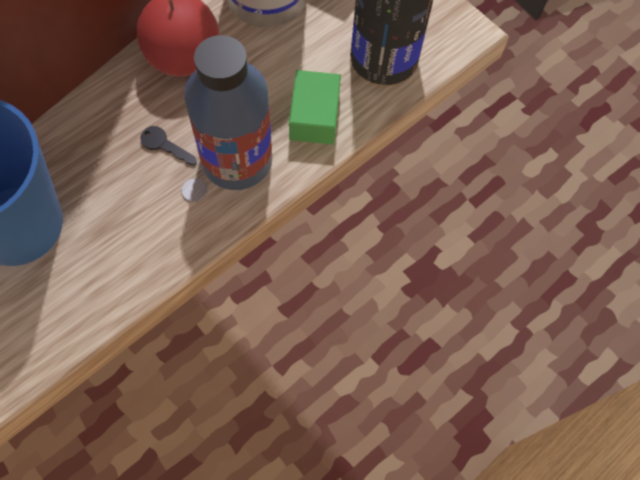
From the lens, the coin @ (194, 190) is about 20.3 in away.
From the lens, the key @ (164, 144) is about 20.8 in away.
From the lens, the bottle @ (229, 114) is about 17.2 in away.
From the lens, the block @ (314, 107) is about 20.4 in away.
